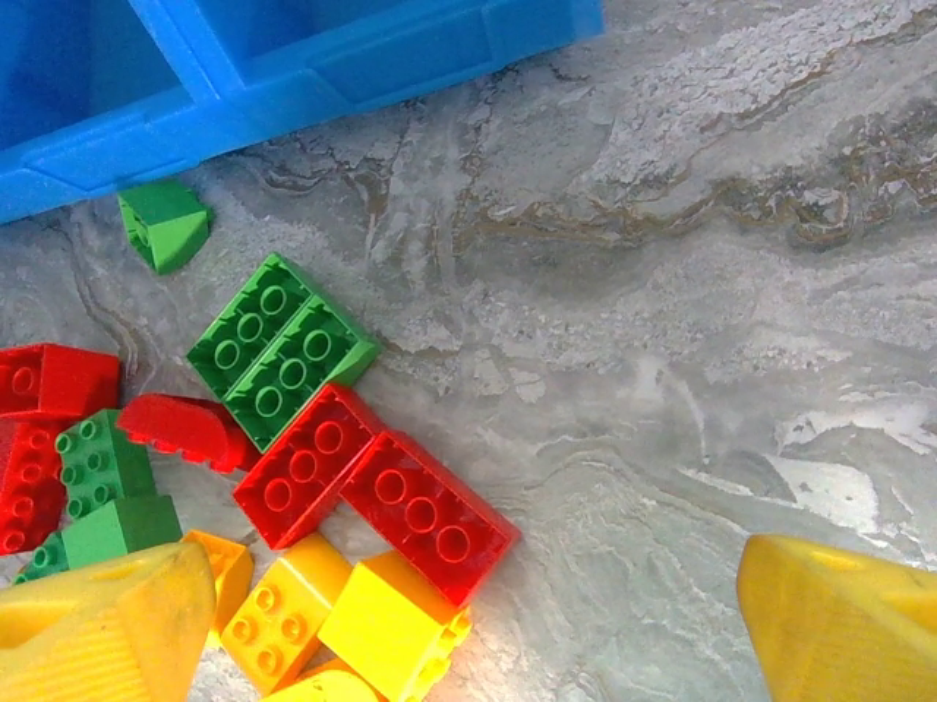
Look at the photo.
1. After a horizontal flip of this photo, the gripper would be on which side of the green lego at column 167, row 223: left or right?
left
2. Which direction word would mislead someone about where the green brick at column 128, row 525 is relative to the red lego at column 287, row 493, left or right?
right
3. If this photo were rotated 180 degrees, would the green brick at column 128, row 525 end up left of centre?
no
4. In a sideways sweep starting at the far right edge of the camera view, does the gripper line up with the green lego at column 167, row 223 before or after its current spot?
after
